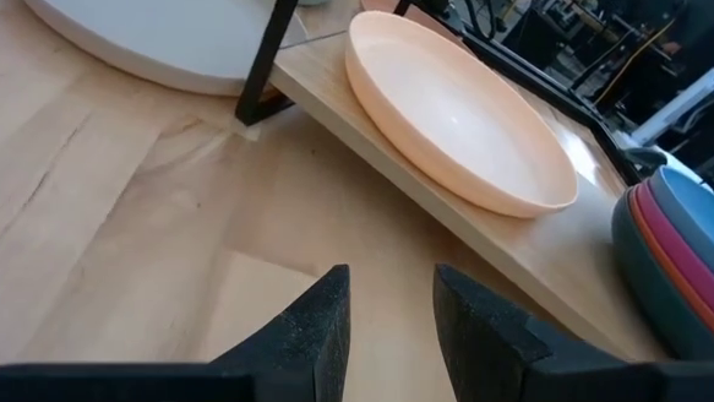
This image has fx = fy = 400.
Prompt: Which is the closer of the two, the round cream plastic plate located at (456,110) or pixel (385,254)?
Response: Closer: pixel (385,254)

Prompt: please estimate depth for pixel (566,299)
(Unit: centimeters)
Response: About 20.6cm from the camera.

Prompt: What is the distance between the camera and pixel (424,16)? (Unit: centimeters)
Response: Looks like 51.8cm.

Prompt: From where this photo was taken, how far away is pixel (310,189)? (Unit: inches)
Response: Close to 8.9in.

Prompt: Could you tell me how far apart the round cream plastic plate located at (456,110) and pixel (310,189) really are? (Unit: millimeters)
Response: About 128mm apart.

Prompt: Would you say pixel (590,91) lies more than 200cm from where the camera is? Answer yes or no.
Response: yes

